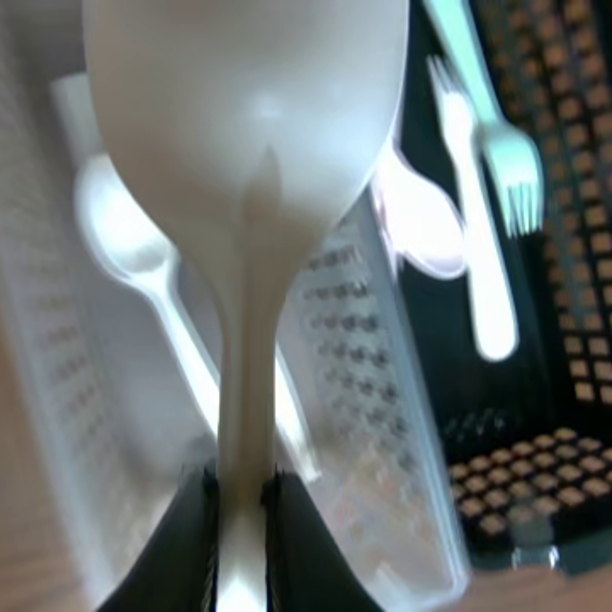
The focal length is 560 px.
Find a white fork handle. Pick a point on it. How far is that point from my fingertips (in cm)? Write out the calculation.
Where the fingertips would meet: at (234, 502), depth: about 9.5 cm
White fork handle: at (490, 288), depth: about 27.9 cm
Ahead = object depth - fingertip depth = 27.9 - 9.5 = 18.4 cm
Right of the fingertips: about 12.7 cm
Down from the fingertips: about -4.3 cm
Distance = sqrt(ahead^2 + right^2 + down^2) = sqrt(18.4^2 + 12.7^2 + (-4.3)^2) = 22.8 cm
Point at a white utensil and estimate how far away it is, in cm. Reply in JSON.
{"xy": [509, 147], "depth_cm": 26.1}
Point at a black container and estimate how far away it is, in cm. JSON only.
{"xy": [589, 425], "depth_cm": 26.8}
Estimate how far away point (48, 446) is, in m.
0.262
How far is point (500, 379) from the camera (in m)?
0.285
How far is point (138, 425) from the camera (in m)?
0.267
